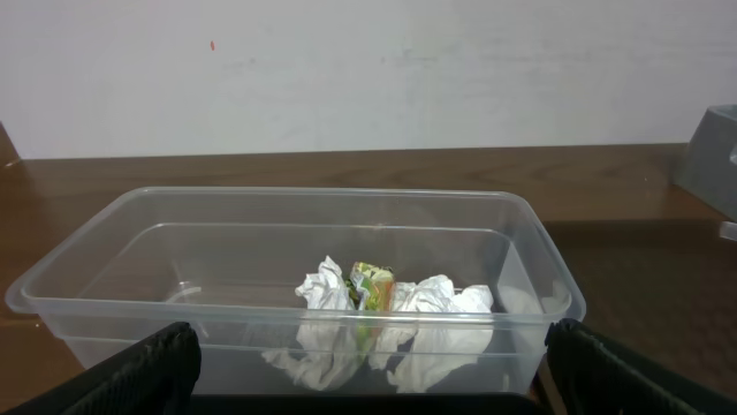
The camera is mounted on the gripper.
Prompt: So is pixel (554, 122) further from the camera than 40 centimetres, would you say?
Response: Yep.

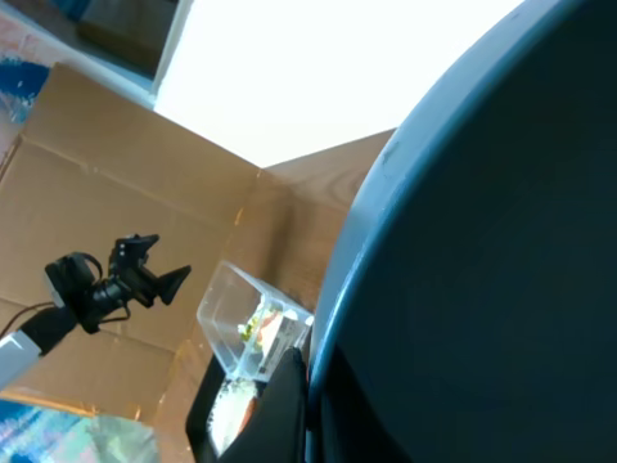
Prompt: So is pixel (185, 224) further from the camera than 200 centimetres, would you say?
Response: Nope.

